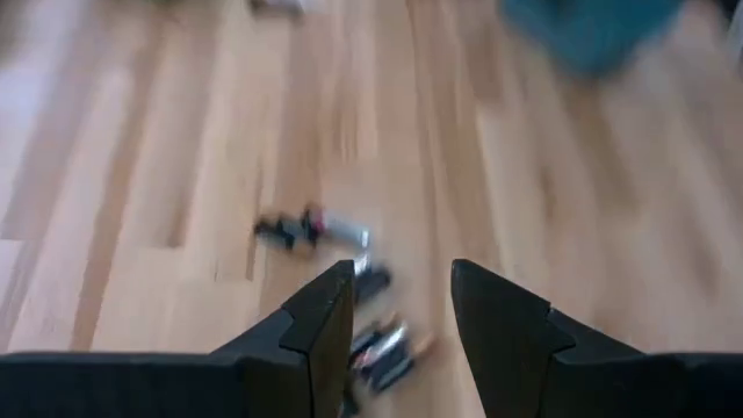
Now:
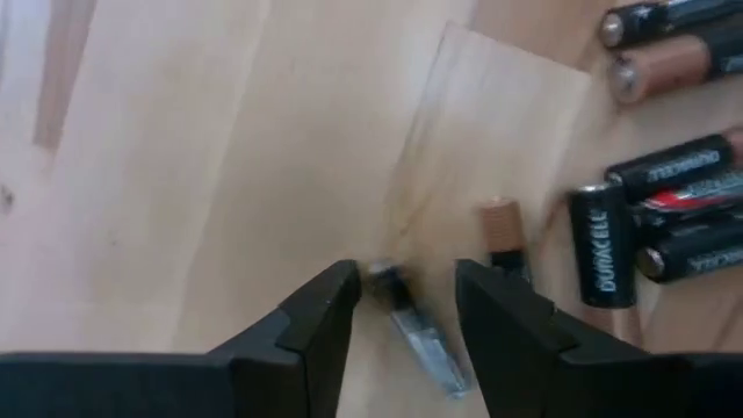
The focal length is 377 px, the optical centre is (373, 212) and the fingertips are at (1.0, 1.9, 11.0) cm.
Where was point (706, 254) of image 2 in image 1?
[384, 376]
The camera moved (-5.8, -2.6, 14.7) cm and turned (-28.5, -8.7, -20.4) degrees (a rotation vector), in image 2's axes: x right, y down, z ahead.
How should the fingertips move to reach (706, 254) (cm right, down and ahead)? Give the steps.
In image 1: (384, 376)
Lens distortion: small
With the camera's turn undone = (384, 376) rotated by (28.5, 8.7, 20.4) degrees = (417, 187)
Shift in x = 417 - 706 = -289 px
Pixels from centre = 417 - 373 = 44 px
Depth = (focal length * move right - pixels from centre * move ahead) / shift = (377 * (-5.8) - 44 * 14.7) / (-289) = (-2186.6 - 646.8) / (-289) = -2833.4 / (-289) = 9.8 cm
Right of the camera = (x - centre x) * depth / focal length = (706 - 373) * 9.8 / 377 = 8.7 cm
Down from the camera = (y - centre y) * depth / focal length = (254 - 212) * 9.8 / 377 = 1.1 cm
From the fingertips = (right, down, depth) - fingertips = (8.7, 1.1, 9.8) - (1.0, 1.9, 11.0) = (7.7, -0.8, -1.2) cm
Is that point where the fingertips would close? no
